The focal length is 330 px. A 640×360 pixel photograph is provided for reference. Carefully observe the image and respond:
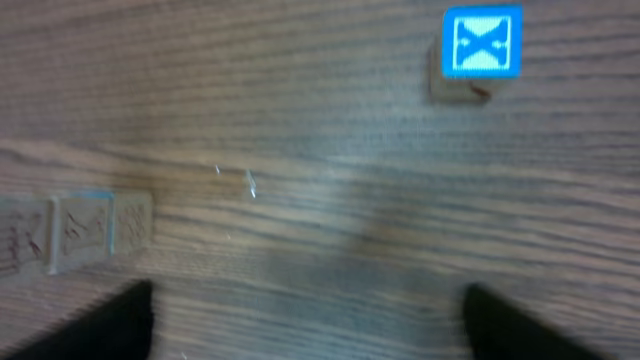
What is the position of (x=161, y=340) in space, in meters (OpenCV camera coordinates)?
(-0.088, 0.092, 0.183)

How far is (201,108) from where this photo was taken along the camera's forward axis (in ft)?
0.60

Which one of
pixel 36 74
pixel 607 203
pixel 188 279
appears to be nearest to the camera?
pixel 607 203

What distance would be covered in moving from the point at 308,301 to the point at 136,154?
0.13m

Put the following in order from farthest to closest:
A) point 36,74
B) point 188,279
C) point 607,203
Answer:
point 36,74 → point 188,279 → point 607,203

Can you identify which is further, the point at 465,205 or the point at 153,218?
the point at 153,218

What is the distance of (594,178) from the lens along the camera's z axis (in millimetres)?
150

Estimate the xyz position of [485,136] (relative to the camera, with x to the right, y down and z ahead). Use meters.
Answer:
(0.083, -0.021, 0.158)

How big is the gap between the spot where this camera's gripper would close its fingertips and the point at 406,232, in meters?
0.08

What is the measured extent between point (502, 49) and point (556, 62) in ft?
0.15

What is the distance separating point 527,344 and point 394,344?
10.8cm

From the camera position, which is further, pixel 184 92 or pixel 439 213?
pixel 184 92

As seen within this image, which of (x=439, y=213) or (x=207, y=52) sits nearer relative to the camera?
(x=439, y=213)

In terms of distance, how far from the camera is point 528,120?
0.15 metres

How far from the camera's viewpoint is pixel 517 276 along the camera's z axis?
0.503 feet

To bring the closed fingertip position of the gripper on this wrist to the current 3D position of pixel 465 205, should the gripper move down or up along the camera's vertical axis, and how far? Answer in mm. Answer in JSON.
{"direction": "up", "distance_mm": 22}

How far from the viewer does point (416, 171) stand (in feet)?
0.54

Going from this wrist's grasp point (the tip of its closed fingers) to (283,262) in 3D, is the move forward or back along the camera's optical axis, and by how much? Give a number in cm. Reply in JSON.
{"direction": "forward", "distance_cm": 7.8}

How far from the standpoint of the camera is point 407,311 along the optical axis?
16.1cm

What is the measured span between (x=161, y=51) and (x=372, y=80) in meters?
0.12

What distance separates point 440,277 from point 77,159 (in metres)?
0.22

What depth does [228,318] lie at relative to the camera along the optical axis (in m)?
0.18

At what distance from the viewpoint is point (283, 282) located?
17.2 centimetres

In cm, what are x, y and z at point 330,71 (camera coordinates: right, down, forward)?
(0.7, -5.7, 17.3)

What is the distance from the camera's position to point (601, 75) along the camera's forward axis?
0.15m

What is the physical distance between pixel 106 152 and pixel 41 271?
0.09 m

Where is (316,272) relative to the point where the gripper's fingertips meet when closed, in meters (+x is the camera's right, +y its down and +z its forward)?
(0.000, 0.014, 0.075)
